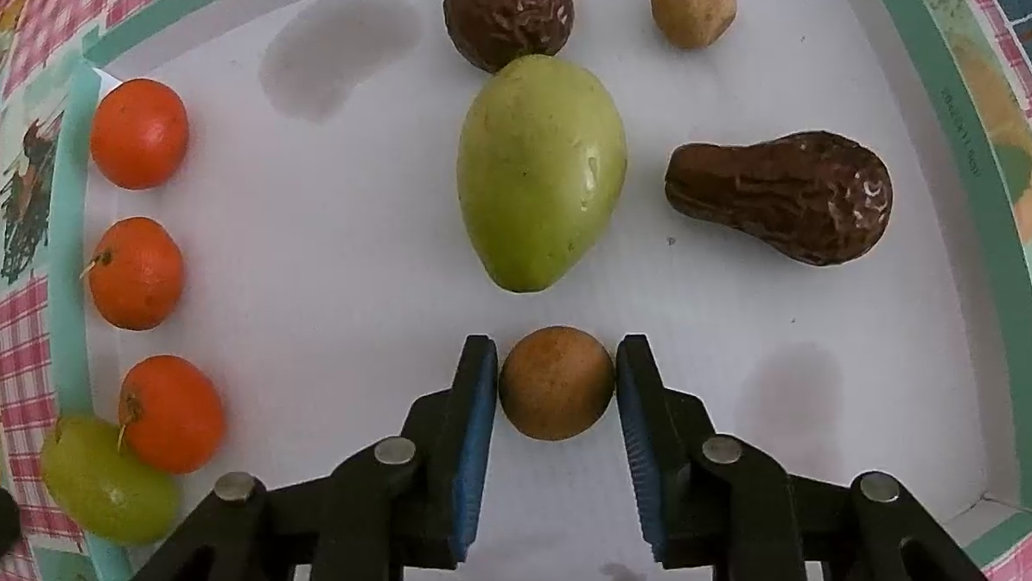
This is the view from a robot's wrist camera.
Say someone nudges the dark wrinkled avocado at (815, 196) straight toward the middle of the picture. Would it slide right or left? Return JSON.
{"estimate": "left"}
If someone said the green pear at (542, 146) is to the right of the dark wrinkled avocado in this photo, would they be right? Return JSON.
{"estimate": "no"}
